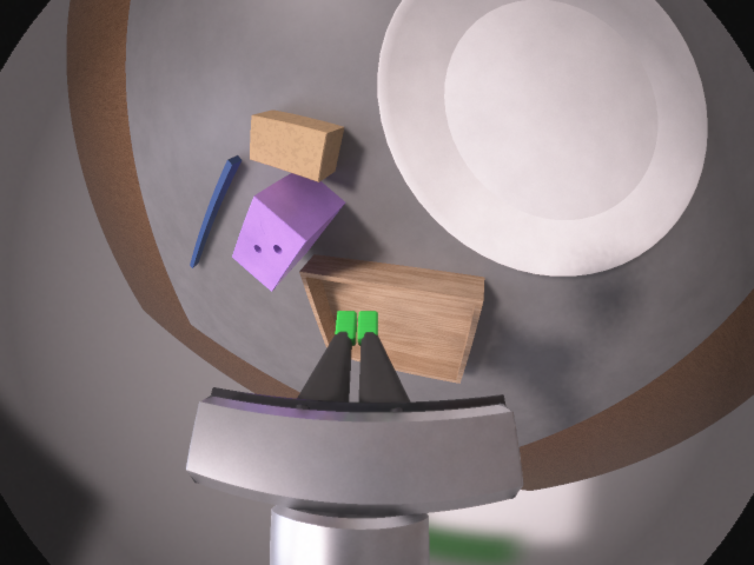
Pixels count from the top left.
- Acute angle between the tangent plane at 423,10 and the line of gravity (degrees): 66
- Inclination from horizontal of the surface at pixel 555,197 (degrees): 0
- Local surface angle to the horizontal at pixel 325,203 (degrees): 90
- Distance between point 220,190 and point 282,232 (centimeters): 13
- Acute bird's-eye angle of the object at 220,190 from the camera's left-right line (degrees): 44
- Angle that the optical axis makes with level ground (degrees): 45
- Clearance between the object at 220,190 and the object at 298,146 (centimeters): 4
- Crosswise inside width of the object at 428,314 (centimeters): 13
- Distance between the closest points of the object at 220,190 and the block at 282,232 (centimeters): 6
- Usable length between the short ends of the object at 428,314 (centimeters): 16
